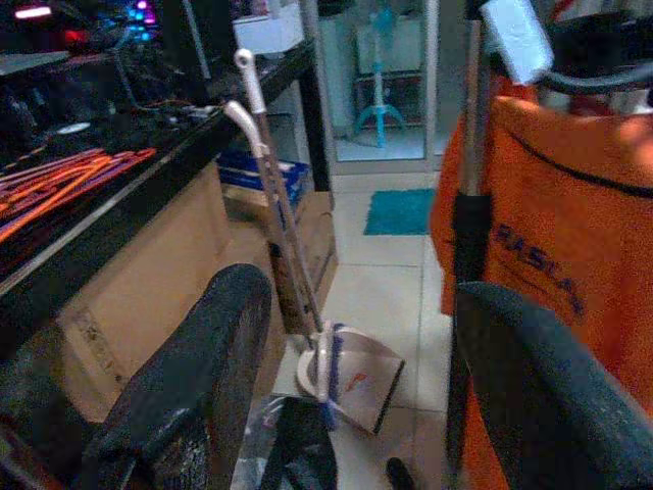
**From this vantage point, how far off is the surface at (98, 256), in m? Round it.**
About 0.52m

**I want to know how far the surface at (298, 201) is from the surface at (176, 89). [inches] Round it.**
About 17in

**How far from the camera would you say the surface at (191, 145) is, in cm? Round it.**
About 71cm

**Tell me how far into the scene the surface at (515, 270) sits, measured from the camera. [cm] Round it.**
About 35cm

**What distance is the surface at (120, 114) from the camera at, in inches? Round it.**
About 31in

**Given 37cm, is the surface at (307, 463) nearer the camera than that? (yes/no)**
No

